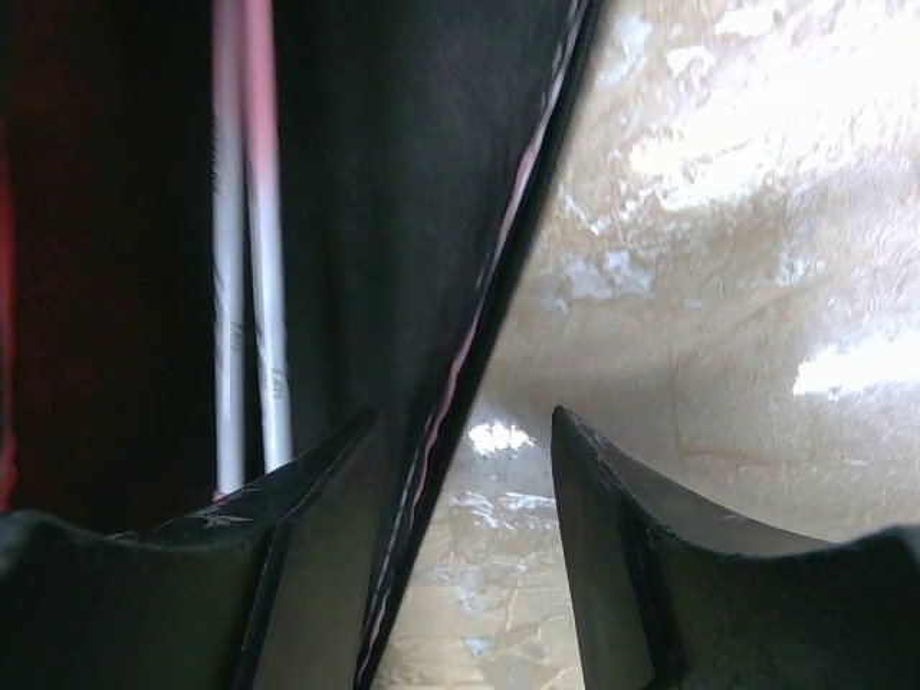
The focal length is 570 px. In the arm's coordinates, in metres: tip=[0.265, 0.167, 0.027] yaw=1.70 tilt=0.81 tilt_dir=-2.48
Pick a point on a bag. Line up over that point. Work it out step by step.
Bag: pixel (426, 111)
Going straight down, the gripper lands at: (493, 406)
Offset right in the image ≈ -0.017 m
Offset up in the image ≈ 0.081 m
Image right, in the arm's axes = (cos(yaw), sin(yaw)) = (cos(1.70), sin(1.70)) = (-0.129, 0.992)
Image up, in the arm's axes = (-sin(yaw), cos(yaw)) = (-0.992, -0.129)
Move = offset right × image right + offset up × image up = -0.017 × (-0.129, 0.992) + 0.081 × (-0.992, -0.129) = (-0.078, -0.027) m
New position = tip + move = (0.265, 0.167) + (-0.078, -0.027) = (0.187, 0.140) m
Distance to move = √((-0.078)² + (-0.027)²) = 0.083 m
Lined up before moving (within 0.02 m)? 0.083 ≥ 0.02, so no
